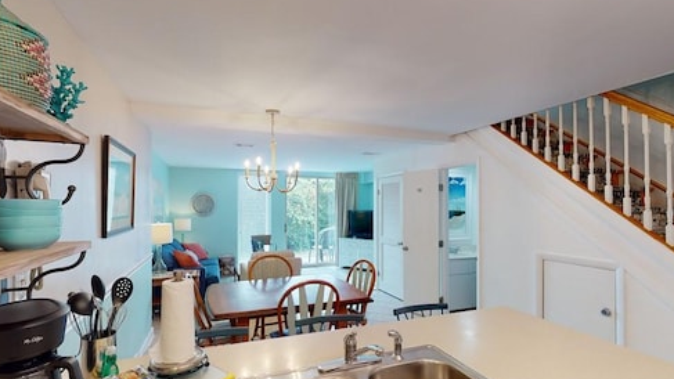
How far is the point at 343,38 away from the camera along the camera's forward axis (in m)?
1.78

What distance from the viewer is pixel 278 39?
179cm

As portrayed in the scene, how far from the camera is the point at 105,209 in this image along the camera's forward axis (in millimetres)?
2056

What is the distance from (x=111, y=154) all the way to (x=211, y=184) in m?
5.19

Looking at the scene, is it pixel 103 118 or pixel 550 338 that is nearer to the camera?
pixel 550 338

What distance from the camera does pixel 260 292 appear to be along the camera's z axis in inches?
116

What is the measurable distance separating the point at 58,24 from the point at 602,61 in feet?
8.98

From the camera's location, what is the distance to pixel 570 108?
3689 millimetres

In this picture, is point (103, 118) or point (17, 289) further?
point (103, 118)

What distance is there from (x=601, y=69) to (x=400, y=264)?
3.65m

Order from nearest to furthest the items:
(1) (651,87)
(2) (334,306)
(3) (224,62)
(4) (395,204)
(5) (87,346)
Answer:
(5) (87,346)
(3) (224,62)
(2) (334,306)
(1) (651,87)
(4) (395,204)

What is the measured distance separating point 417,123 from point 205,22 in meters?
2.44

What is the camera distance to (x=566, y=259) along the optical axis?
295cm

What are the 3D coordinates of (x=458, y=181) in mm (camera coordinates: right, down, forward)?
(1999, -113, 5881)

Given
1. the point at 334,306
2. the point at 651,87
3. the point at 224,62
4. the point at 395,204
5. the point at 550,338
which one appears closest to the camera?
the point at 550,338

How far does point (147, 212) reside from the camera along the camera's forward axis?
3.50 m

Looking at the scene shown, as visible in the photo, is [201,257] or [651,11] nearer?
[651,11]

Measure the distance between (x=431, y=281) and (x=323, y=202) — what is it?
173 inches

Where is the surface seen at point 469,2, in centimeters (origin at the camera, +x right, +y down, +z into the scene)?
(54, -75, 148)

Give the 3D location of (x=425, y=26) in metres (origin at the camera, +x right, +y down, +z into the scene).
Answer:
(0.41, -0.75, 1.68)

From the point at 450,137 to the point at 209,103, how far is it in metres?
2.69

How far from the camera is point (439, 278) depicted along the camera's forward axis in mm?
4364

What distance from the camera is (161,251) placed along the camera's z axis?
5492 millimetres
